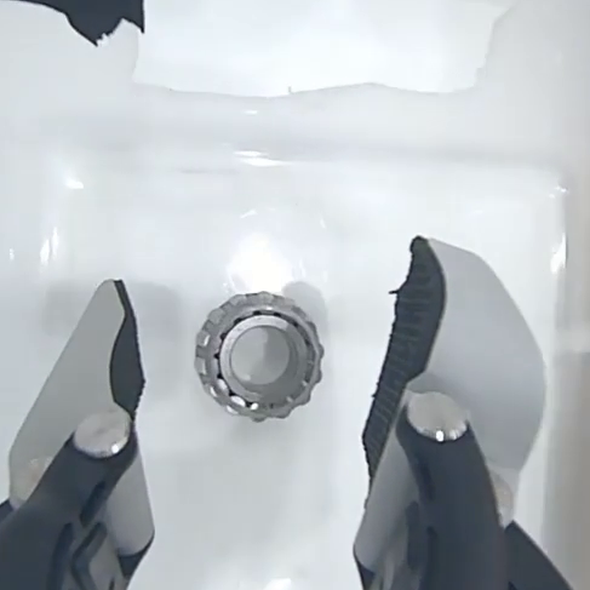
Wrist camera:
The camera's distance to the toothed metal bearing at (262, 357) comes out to 7 inches.
